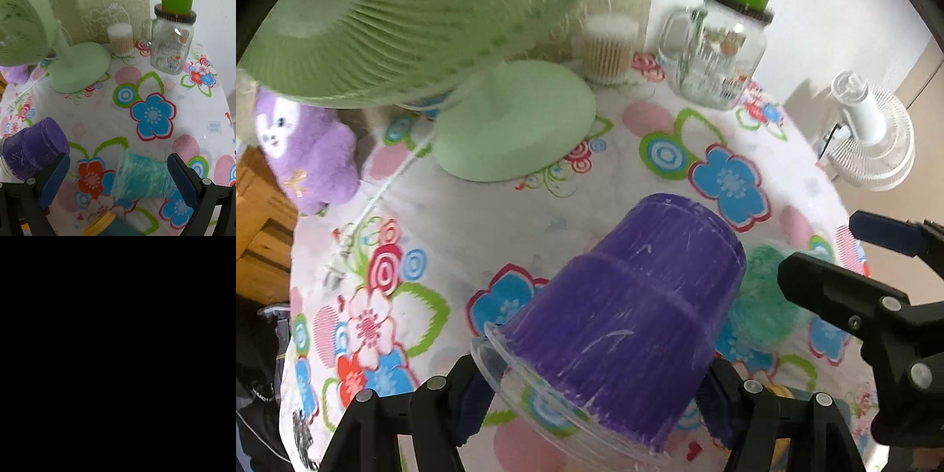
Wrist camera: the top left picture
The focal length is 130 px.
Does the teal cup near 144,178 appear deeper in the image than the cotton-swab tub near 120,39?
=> no
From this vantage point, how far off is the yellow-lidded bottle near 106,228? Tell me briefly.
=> Roughly 12 cm.
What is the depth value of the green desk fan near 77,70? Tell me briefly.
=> Looks like 28 cm.
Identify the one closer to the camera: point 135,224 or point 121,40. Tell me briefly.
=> That's point 135,224.
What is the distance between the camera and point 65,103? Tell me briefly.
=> 27 cm or so.
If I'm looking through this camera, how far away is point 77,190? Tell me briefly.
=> Estimated at 20 cm.
